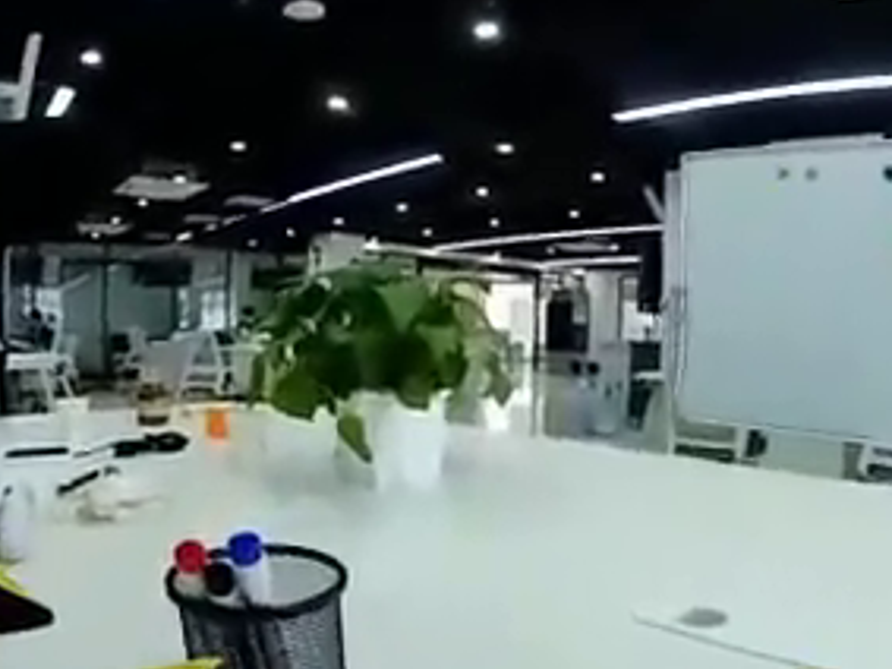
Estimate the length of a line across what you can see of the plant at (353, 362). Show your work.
True span ≈ 31.2 cm
Edge pixels: (267, 399), (485, 308)
Apparent span = sqrt((485 - 267)^2 + (399 - 308)^2) = 236 px
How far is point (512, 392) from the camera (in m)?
0.935
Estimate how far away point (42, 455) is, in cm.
97.2
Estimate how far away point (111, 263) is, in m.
4.740
